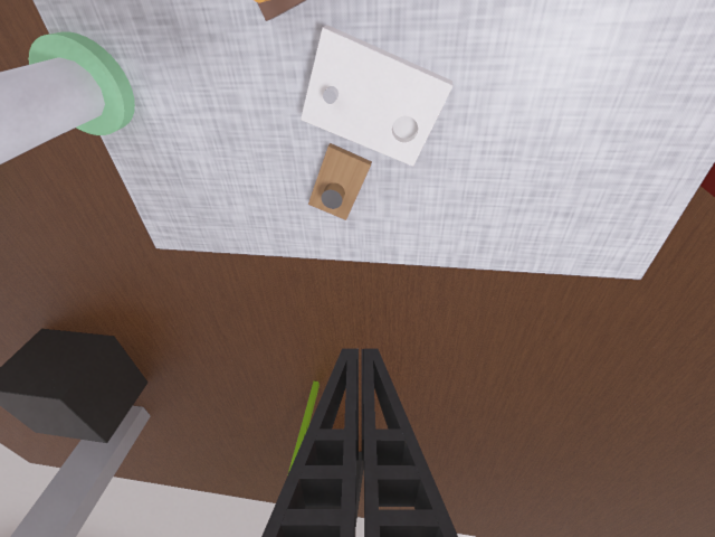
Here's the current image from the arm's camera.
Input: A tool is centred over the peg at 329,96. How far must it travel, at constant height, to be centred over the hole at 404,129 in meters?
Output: 0.07
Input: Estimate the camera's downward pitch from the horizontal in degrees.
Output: 49
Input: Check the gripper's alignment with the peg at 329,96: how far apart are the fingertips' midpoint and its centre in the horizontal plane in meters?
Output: 0.06
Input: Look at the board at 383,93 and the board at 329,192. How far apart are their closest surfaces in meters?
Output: 0.02
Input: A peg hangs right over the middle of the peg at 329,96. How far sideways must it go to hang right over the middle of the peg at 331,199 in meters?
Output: 0.10
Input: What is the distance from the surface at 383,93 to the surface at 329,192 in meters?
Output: 0.11
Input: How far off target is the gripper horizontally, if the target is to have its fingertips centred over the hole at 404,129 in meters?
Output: 0.02
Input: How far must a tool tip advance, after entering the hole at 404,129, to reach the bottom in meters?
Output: 0.01
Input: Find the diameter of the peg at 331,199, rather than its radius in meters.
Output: 0.02
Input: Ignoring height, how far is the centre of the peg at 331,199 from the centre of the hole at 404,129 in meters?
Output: 0.10
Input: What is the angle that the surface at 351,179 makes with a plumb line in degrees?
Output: 90
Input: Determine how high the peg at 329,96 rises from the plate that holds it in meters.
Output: 0.01
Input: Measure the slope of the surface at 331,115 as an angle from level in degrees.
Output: 0
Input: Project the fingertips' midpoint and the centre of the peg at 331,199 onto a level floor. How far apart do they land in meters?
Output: 0.11
